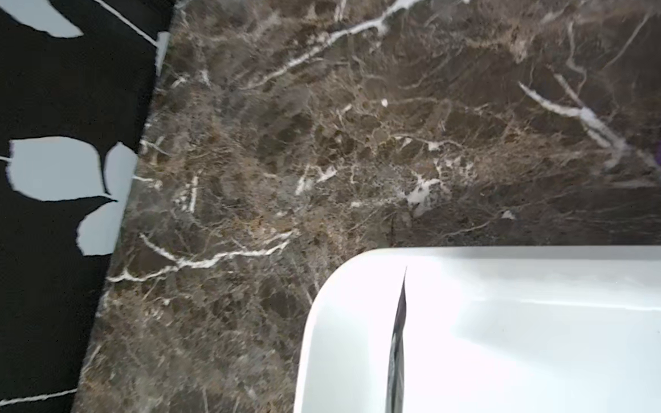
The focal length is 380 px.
point (623, 98)/point (431, 146) farther from lens: point (431, 146)
point (245, 195) to point (562, 107) straight line (mm): 279
est. distance point (431, 146) to point (441, 3) (mm): 113
point (52, 272) z distance from camera (mm): 490
farther from viewpoint point (441, 3) vs point (562, 107): point (441, 3)
point (623, 98) ↔ point (52, 272) distance (mm): 580
depth to point (225, 145) (mm): 424
depth of point (245, 195) (mm): 386
